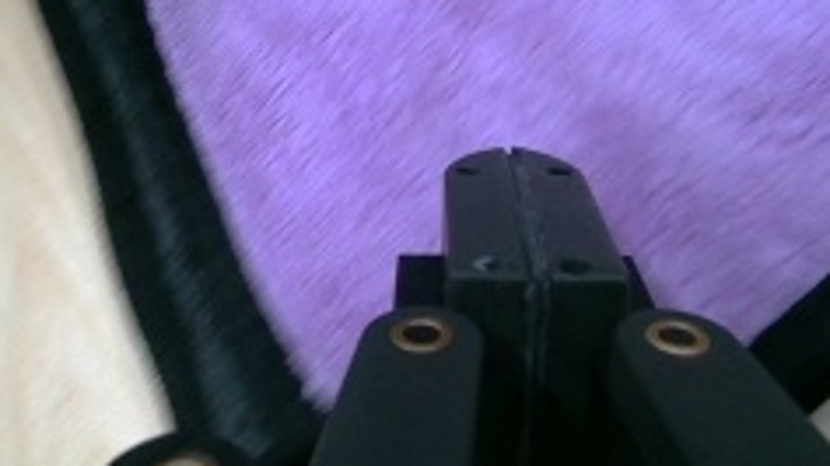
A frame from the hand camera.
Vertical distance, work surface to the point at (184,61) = 17 mm
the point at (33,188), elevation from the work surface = 0 mm
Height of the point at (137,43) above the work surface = 17 mm
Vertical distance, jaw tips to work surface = 39 mm
